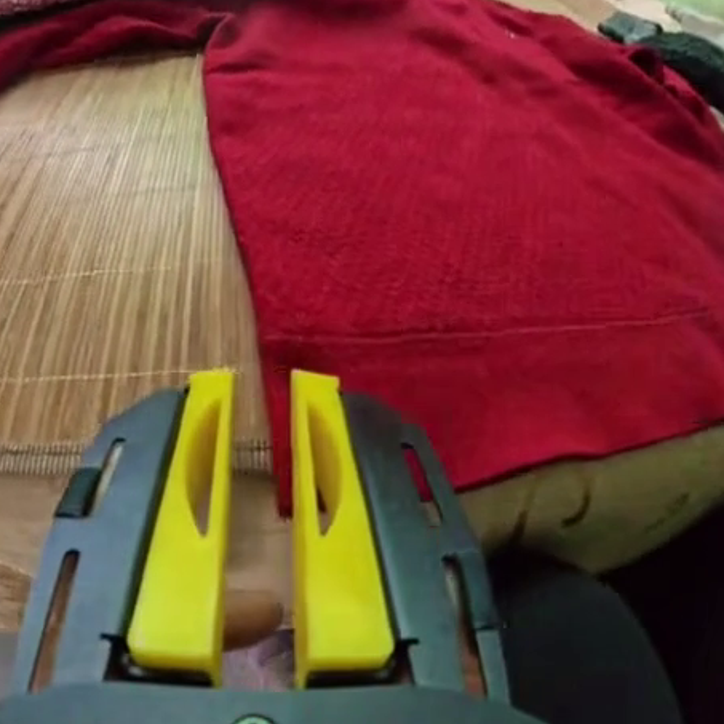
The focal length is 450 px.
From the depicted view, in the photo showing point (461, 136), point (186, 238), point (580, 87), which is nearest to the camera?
point (186, 238)

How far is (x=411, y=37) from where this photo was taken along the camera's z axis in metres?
0.561

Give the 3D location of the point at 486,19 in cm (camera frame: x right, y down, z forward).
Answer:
(25.4, -59.9, 66.9)

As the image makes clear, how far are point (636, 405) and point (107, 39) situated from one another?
0.711 meters

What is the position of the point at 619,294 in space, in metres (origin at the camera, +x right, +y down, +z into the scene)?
(0.210, -0.055, 0.339)

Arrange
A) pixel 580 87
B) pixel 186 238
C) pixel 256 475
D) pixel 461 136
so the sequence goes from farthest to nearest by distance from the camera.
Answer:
pixel 580 87
pixel 461 136
pixel 186 238
pixel 256 475

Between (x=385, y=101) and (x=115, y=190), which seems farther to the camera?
(x=385, y=101)

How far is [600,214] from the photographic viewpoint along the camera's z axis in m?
0.395

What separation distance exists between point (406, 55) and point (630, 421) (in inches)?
20.01

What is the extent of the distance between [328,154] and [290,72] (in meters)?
0.174

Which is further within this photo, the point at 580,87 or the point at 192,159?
the point at 580,87

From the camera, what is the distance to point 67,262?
0.887 ft

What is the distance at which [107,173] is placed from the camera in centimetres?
32.9

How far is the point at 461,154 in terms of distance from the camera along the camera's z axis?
0.401m

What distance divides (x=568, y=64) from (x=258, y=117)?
22.36 inches

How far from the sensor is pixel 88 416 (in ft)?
0.707

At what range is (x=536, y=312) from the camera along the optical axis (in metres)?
0.310

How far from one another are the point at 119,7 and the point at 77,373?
2.011 ft

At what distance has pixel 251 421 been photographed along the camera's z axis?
0.757 ft

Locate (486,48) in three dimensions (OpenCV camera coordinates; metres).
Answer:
(0.206, -0.455, 0.573)

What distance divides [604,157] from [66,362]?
1.868ft

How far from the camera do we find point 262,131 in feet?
1.213
